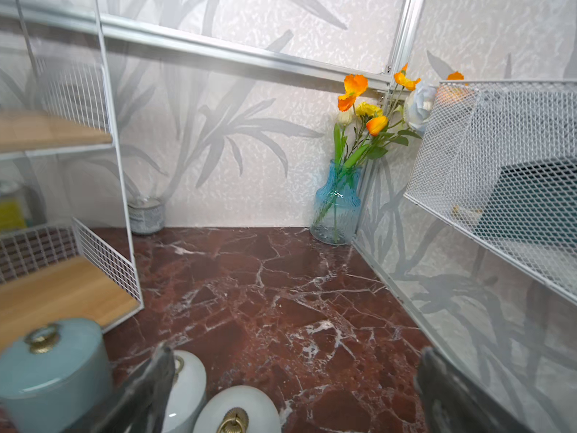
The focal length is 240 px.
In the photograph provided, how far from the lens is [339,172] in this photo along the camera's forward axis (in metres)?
0.629

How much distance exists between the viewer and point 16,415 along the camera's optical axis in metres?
0.223

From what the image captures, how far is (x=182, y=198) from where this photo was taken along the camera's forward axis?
644mm

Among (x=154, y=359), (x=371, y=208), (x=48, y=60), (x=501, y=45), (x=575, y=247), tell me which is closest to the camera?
(x=154, y=359)

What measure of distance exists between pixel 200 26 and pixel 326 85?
0.991 feet

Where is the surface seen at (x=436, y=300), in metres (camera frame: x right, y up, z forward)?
(0.317, -0.167, 0.511)

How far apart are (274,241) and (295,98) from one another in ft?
1.120

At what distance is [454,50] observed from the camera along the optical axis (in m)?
0.481

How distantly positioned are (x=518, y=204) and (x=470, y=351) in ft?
0.962

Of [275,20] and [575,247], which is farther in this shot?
[275,20]

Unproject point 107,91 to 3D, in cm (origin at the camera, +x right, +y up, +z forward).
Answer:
(-20.2, 13.0, 28.0)

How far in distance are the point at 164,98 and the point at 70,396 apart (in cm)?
51.4

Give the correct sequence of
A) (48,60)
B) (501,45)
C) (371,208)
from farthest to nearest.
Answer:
(371,208) → (48,60) → (501,45)

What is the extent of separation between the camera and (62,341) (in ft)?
0.800

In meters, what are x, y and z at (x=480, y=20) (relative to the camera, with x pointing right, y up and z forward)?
(0.346, 0.328, 0.433)

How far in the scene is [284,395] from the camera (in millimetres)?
317

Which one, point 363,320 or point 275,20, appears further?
point 275,20

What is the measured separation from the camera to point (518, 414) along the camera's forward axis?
0.366 meters

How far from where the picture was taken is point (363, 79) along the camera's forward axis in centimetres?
48.4

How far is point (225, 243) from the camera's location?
1.966 ft

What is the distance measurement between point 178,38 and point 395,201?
0.592 metres

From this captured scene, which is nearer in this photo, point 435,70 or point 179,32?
point 179,32

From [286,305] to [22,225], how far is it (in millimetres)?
577
